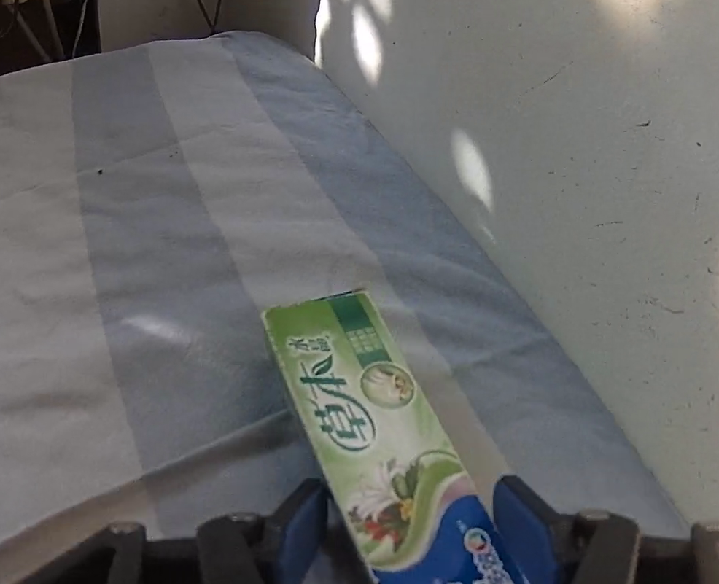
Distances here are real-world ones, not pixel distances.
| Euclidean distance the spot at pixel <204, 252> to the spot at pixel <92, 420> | 9.5cm |
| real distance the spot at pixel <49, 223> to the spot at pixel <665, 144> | 28.0cm |
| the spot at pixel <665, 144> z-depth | 16.3cm |
